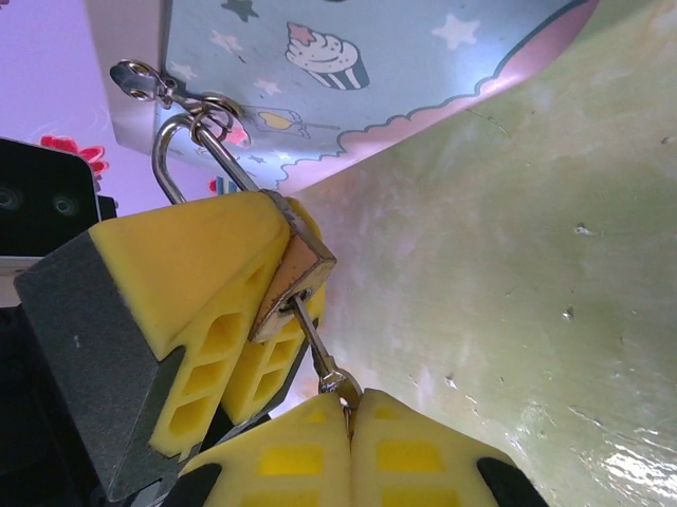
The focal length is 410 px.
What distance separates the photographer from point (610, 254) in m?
0.098

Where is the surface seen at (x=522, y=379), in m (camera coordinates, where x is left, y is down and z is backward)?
(-0.054, 0.037, -0.122)

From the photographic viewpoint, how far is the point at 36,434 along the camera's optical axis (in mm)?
102

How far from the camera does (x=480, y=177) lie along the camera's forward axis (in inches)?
5.38

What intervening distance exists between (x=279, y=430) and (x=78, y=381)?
0.158ft

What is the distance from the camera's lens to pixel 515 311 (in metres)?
0.124

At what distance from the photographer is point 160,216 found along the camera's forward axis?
0.296 ft

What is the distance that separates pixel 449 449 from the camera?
6.7cm

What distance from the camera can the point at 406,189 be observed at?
0.176 m

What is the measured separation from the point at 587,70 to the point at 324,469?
11.0 centimetres

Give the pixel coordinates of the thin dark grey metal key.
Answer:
[314, 343]

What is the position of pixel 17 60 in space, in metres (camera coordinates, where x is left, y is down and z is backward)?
(0.476, -0.285, -0.600)

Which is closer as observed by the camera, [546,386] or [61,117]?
[546,386]

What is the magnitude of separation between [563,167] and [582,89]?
0.065 feet

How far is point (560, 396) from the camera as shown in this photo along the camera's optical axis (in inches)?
4.35

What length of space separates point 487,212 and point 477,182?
12 millimetres

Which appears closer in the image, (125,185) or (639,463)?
(639,463)
